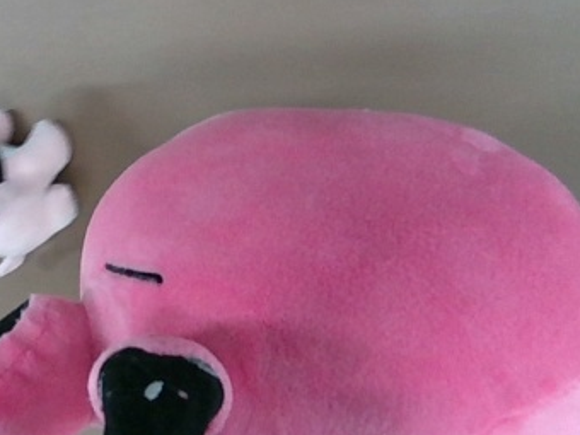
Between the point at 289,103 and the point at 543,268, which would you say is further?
the point at 289,103

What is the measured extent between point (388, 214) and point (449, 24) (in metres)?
0.284

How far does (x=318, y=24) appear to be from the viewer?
451 millimetres

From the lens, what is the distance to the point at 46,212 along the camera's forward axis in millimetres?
531

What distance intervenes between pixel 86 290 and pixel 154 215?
29 millimetres

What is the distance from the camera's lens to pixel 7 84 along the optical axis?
1.787 ft

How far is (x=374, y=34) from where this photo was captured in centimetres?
44.2

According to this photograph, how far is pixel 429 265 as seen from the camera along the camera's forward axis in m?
0.173

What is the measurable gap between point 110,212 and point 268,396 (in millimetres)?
76

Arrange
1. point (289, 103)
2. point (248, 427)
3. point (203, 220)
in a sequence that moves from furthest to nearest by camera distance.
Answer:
point (289, 103) → point (203, 220) → point (248, 427)

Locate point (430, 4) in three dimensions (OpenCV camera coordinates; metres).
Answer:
(0.087, -0.134, 0.426)

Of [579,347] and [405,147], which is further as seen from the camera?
[405,147]

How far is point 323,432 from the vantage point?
0.521ft

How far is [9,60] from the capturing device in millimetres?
536

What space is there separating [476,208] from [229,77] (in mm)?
330

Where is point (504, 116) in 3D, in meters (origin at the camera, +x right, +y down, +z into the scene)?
(0.133, -0.063, 0.434)

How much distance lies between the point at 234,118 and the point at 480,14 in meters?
0.260

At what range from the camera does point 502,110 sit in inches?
17.07

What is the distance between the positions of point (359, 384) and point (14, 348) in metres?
0.087

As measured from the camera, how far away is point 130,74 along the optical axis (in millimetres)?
505

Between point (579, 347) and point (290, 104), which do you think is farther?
point (290, 104)

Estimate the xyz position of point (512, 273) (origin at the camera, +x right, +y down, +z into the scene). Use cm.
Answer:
(5.5, 1.4, 17.4)

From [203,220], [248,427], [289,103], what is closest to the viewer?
[248,427]
